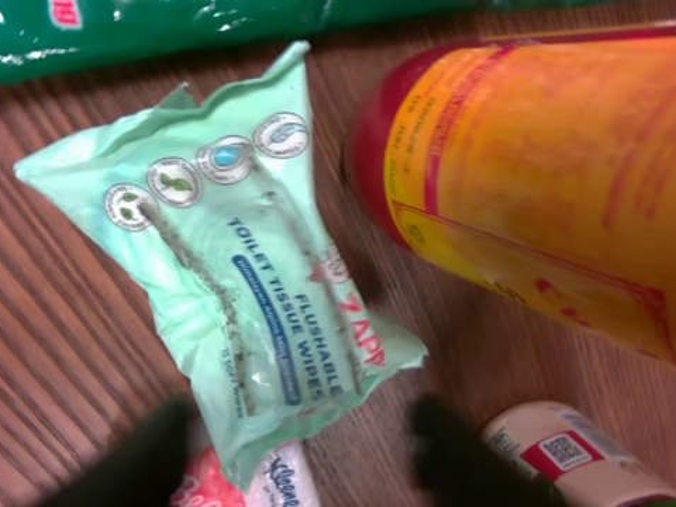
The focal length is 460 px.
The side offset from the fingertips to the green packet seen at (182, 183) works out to 3.1 centimeters left.
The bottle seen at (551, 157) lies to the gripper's right.
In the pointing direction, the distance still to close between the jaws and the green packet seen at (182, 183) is 4.2 centimeters.
